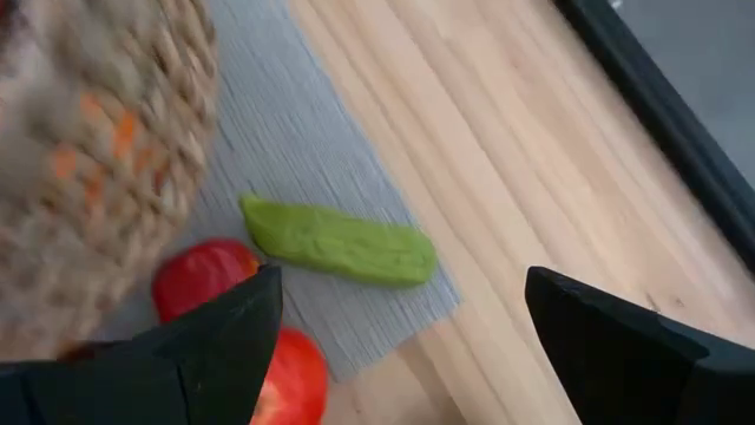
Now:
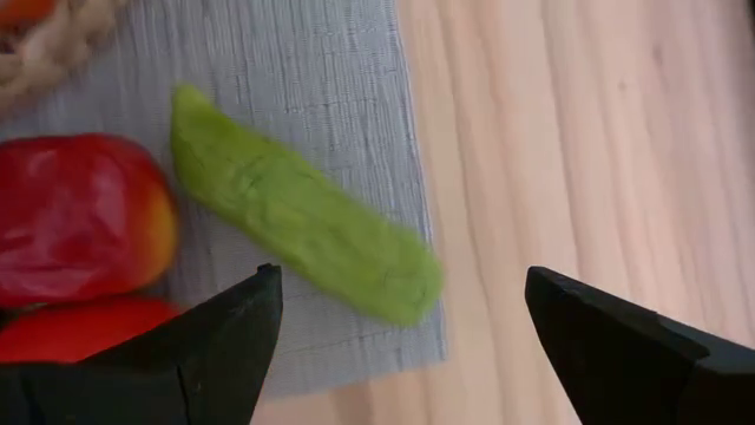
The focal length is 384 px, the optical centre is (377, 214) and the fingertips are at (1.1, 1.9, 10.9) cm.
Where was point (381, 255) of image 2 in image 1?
[390, 244]
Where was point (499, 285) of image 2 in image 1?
[474, 238]
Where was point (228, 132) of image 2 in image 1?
[279, 210]
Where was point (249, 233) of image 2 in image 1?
[311, 263]
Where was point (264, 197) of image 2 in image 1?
[313, 237]
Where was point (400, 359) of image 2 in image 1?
[431, 311]
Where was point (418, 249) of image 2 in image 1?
[411, 233]
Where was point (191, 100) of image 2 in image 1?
[251, 200]
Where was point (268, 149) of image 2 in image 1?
[305, 210]
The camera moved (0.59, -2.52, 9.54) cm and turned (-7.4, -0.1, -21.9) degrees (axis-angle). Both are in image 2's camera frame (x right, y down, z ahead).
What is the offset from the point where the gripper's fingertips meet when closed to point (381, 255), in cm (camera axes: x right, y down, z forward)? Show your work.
Match in image 1: (390, 244)
Lens distortion: small
Without the rotation = (390, 244) rotated by (7.4, 0.1, 21.9) degrees = (388, 198)
Disparity in y = 198 - 255 = -57 px
Pixels from centre = 198 - 214 = -16 px
Depth = (focal length * move down - pixels from centre * move ahead) / disparity = (384 * (-2.52) - (-16) * 9.54) / (-57) = (-967.68 - (-152.64)) / (-57) = -815.04 / (-57) = 14.3 cm
Right of the camera = (x - centre x) * depth / focal length = (381 - 377) * 14.3 / 384 = 0.1 cm
Down from the camera = (y - centre y) * depth / focal length = (255 - 214) * 14.3 / 384 = 1.5 cm
Offset = (right, down, depth) - fingertips = (0.1, 1.5, 14.3) - (1.1, 1.9, 10.9) = (-1.0, -0.4, 3.4) cm
Between the fingers? no
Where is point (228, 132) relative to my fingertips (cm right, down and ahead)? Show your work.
Match in image 1: (279, 210)
Lens distortion: small
Without the rotation = (279, 210) rotated by (7.4, 0.1, 21.9) degrees = (296, 124)
Disparity in x = 296 - 228 = 68 px
Pixels from centre = 296 - 377 = -81 px
Depth = (focal length * move right - pixels from centre * move ahead) / disparity = (384 * 0.59 - (-81) * 9.54) / 68 = (226.56 - (-772.74)) / 68 = 999.3 / 68 = 14.7 cm
Right of the camera = (x - centre x) * depth / focal length = (228 - 377) * 14.7 / 384 = -5.7 cm
Down from the camera = (y - centre y) * depth / focal length = (132 - 214) * 14.7 / 384 = -3.1 cm
Offset = (right, down, depth) - fingertips = (-5.7, -3.1, 14.7) - (1.1, 1.9, 10.9) = (-6.8, -5.0, 3.8) cm
Between the fingers? no
